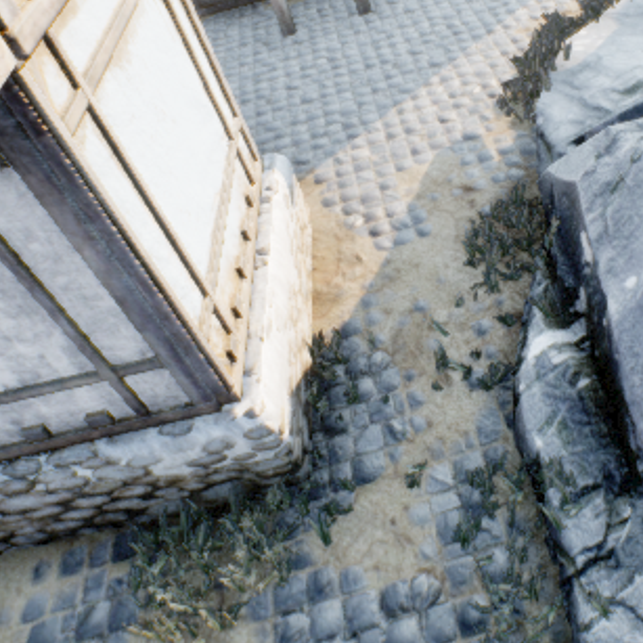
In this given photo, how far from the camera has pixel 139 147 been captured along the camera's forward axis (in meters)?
4.48

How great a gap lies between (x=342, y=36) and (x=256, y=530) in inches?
321

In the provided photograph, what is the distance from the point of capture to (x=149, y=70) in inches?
191

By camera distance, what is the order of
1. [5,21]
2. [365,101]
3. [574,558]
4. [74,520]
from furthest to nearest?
[365,101] > [74,520] > [574,558] > [5,21]

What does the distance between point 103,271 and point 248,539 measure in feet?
8.64

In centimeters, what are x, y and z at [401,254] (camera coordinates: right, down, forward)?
(87, -75, 719)

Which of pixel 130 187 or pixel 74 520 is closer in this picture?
pixel 130 187

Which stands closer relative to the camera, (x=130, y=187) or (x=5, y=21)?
(x=5, y=21)

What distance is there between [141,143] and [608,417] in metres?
3.95

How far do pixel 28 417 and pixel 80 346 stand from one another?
974mm

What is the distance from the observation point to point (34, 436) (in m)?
5.50

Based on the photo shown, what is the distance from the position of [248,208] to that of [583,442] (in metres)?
3.67

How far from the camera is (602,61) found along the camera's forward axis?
769cm

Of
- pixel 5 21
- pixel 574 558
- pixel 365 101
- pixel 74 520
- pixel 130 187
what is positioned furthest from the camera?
pixel 365 101

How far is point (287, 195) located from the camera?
705 cm

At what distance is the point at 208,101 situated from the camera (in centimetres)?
599

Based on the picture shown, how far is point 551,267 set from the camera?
20.5ft

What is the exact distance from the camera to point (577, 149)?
6.10 m

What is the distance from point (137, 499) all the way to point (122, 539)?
460mm

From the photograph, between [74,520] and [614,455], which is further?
[74,520]

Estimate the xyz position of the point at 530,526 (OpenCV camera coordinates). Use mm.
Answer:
(1561, 1458, 5118)

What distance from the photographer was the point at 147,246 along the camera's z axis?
4386 millimetres

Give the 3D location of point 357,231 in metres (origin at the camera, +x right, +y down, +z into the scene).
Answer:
(0.42, -1.06, 7.63)
